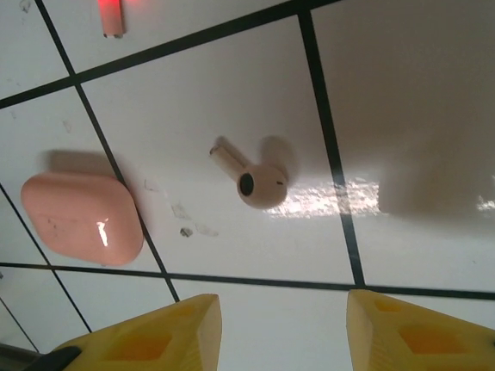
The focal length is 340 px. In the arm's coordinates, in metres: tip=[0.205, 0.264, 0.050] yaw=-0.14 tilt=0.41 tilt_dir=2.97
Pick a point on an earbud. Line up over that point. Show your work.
Earbud: at (261, 183)
Where the gripper would land: (324, 235)
Gap right in the image ≈ -0.017 m
Gap up in the image ≈ 0.024 m
Image right, in the arm's axes = (cos(yaw), sin(yaw)) = (cos(-0.14), sin(-0.14)) = (0.990, -0.140)
Image up, in the arm's axes = (-sin(yaw), cos(yaw)) = (0.140, 0.990)
Move = gap right · image right + gap up · image up = -0.017 · (0.990, -0.140) + 0.024 · (0.140, 0.990) = (-0.013, 0.026) m
New position = tip + move = (0.205, 0.264) + (-0.013, 0.026) = (0.192, 0.290) m
Length of the move = √((-0.013)² + 0.026²) = 0.029 m
Lined up already (within 0.02 m)? 0.029 ≥ 0.02, so no
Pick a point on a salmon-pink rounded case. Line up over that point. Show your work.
Salmon-pink rounded case: at (83, 215)
Where the gripper would land: (324, 235)
Gap right in the image ≈ -0.098 m
Gap up in the image ≈ 0.000 m
Image right, in the arm's axes = (cos(yaw), sin(yaw)) = (cos(-0.14), sin(-0.14)) = (0.990, -0.140)
Image up, in the arm's axes = (-sin(yaw), cos(yaw)) = (0.140, 0.990)
Move = gap right · image right + gap up · image up = -0.098 · (0.990, -0.140) + 0.000 · (0.140, 0.990) = (-0.097, 0.014) m
New position = tip + move = (0.205, 0.264) + (-0.097, 0.014) = (0.108, 0.278) m
Length of the move = √((-0.097)² + 0.014²) = 0.098 m
Lined up already (within 0.02 m)? 0.098 ≥ 0.02, so no
